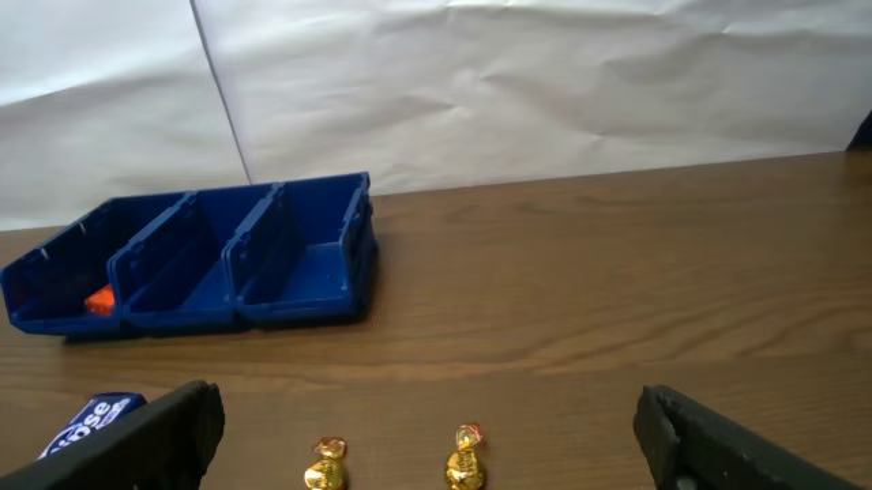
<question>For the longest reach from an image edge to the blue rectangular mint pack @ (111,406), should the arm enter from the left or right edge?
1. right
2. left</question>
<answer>1</answer>
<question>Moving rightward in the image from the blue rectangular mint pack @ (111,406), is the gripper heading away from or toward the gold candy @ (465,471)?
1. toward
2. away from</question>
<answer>1</answer>
